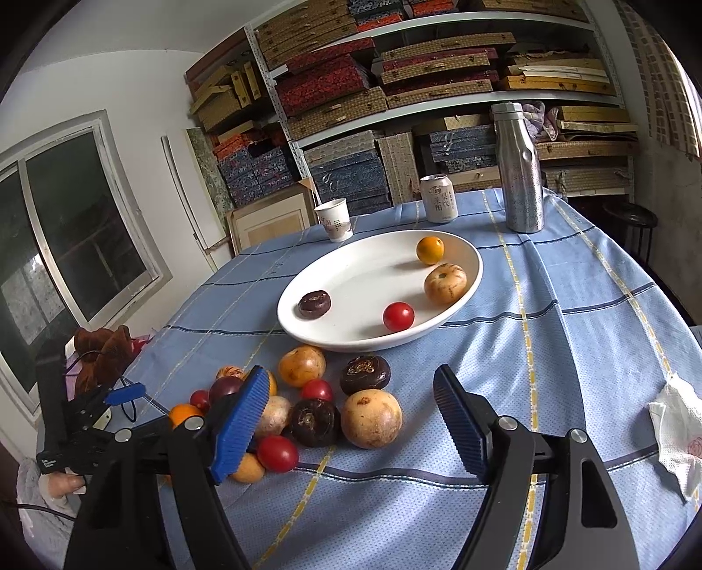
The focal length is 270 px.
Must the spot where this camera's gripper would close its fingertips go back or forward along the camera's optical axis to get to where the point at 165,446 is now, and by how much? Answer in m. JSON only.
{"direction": "back", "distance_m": 0.067}

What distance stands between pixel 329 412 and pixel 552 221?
45.6 cm

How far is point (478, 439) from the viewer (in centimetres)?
6.7

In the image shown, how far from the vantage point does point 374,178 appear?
133.4 cm

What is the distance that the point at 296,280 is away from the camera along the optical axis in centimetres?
39.0

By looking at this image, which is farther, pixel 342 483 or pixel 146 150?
pixel 146 150

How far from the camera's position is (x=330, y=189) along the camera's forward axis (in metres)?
1.422

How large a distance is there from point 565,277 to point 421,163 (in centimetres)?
126.0

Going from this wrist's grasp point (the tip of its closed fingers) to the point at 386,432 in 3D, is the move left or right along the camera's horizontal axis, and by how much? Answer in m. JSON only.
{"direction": "right", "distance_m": 0.022}

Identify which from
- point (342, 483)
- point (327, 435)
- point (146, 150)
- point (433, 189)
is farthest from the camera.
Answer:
point (146, 150)

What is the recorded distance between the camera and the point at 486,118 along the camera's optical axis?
1064mm

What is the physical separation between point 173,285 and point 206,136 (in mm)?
1043

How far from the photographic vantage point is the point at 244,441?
0.272ft

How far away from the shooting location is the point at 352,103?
1.081 metres

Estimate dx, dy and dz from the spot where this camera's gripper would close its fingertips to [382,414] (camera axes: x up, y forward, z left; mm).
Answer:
(-42, 42, -19)

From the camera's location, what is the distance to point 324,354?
289 mm

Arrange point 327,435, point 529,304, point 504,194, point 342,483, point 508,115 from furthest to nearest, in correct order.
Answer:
point 504,194
point 508,115
point 529,304
point 327,435
point 342,483

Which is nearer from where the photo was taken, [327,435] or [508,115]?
[327,435]

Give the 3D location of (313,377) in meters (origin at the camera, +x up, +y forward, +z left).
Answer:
(-0.071, 0.237, 0.035)

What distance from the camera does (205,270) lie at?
4.932 ft

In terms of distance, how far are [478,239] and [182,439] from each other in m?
0.445

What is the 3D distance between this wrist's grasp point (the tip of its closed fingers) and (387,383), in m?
0.095

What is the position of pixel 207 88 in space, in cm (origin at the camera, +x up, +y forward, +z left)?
(134.4, 113.7, 92.7)

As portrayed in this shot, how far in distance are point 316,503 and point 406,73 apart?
1.454m

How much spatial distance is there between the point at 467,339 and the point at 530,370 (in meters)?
0.070

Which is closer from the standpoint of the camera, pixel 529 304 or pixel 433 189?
pixel 529 304

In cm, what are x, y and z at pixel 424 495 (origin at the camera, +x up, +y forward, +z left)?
(-12.1, 13.0, -4.4)
